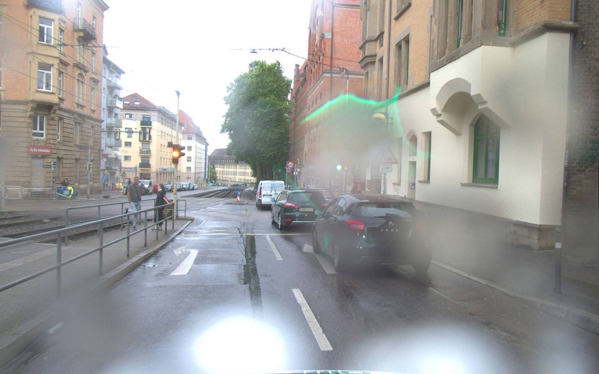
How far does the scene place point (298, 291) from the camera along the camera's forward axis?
774cm

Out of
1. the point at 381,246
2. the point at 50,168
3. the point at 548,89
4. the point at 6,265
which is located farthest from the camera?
the point at 50,168

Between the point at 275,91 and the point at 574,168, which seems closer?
the point at 574,168

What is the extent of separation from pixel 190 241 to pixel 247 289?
7.04 m

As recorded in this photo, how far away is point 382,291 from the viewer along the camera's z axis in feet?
25.4

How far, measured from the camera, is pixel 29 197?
134ft

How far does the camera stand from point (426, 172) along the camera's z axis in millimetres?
18904

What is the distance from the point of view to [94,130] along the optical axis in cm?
5361

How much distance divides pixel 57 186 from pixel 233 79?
3895 cm

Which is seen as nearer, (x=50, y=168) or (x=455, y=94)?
(x=455, y=94)

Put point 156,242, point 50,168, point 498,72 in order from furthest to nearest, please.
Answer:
point 50,168 → point 156,242 → point 498,72

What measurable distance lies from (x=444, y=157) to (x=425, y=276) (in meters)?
8.54

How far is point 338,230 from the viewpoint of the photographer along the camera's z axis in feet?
28.6

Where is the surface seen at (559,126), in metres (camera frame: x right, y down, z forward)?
(5.59, -1.21, 11.04)

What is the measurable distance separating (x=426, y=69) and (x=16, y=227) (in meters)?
16.0

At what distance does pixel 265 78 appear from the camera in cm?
7430

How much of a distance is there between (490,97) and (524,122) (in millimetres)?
951

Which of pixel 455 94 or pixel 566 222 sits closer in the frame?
pixel 566 222

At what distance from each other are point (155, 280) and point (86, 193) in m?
46.9

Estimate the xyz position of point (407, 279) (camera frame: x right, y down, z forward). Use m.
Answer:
(1.79, 1.58, 8.70)

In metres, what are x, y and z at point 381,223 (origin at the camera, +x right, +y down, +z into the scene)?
(1.32, 0.66, 8.69)

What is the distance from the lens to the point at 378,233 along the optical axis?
876cm

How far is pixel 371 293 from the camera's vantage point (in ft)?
27.7
